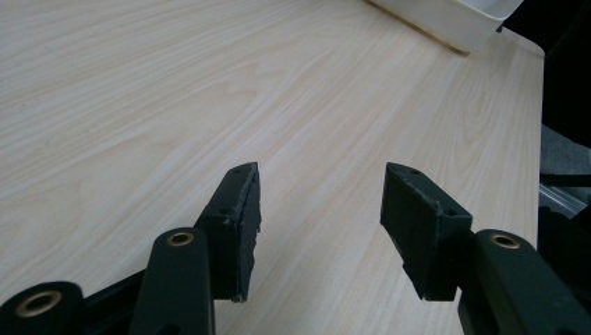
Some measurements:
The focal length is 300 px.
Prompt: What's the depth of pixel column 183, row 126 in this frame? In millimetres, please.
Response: approx. 200 mm

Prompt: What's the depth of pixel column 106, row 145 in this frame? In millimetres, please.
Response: approx. 177 mm

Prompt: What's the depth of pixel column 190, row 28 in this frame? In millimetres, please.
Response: approx. 265 mm

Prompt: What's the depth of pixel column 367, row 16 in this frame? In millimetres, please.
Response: approx. 372 mm

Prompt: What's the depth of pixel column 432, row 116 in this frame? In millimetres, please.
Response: approx. 281 mm

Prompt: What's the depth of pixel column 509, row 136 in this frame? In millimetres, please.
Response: approx. 296 mm

